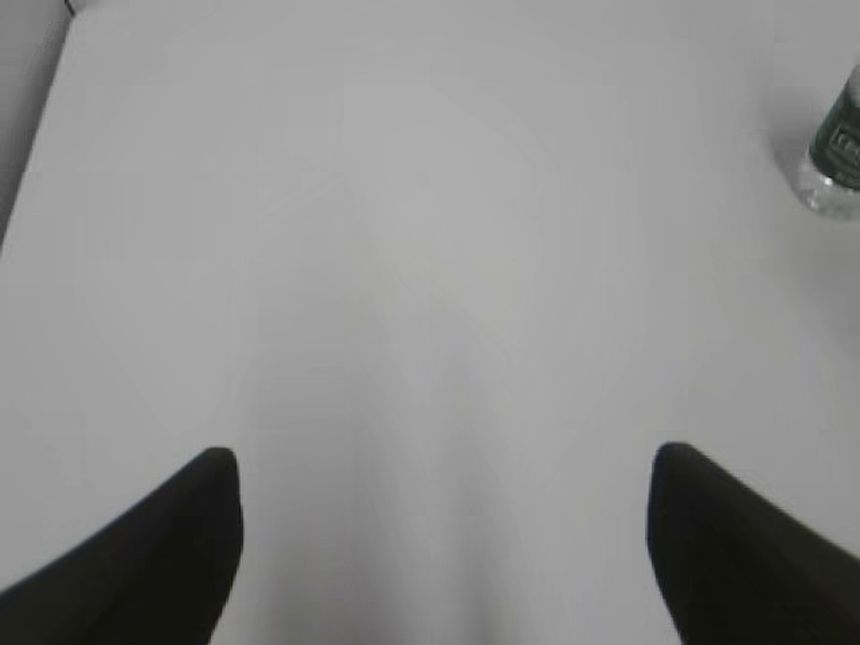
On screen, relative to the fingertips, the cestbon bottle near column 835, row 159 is higher.
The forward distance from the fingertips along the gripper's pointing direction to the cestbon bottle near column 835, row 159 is 282 millimeters.
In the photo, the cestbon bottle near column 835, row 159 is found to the right of the gripper.
